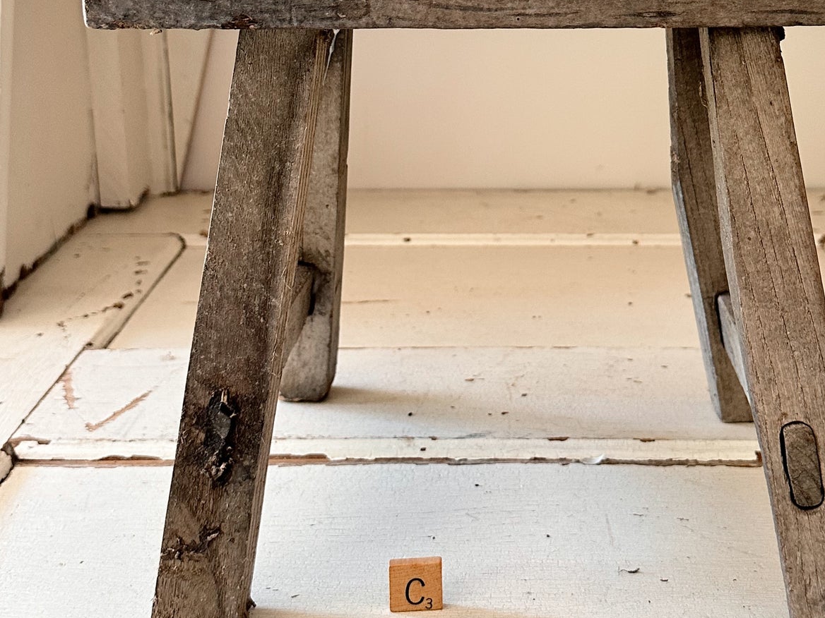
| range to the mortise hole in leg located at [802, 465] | 68.2 centimeters |
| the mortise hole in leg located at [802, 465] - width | 1.3 centimeters |
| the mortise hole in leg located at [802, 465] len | 3.2 centimeters |
